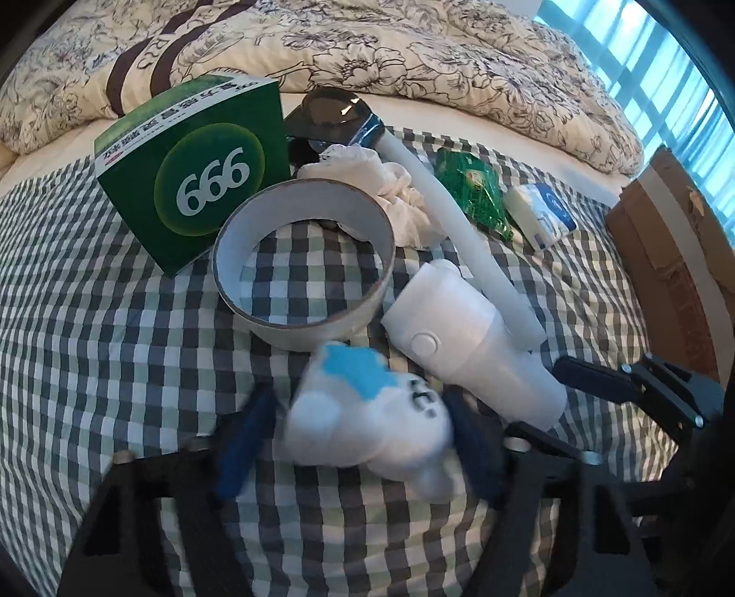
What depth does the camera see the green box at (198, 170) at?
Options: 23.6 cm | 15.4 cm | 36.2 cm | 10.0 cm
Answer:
10.0 cm
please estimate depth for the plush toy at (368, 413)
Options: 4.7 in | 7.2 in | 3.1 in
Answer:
3.1 in
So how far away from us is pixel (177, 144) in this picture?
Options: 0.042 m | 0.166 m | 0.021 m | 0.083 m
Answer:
0.083 m
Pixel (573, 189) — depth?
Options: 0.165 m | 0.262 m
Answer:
0.262 m
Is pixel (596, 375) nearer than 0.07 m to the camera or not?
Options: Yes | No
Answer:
No
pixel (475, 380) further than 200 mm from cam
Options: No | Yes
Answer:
No
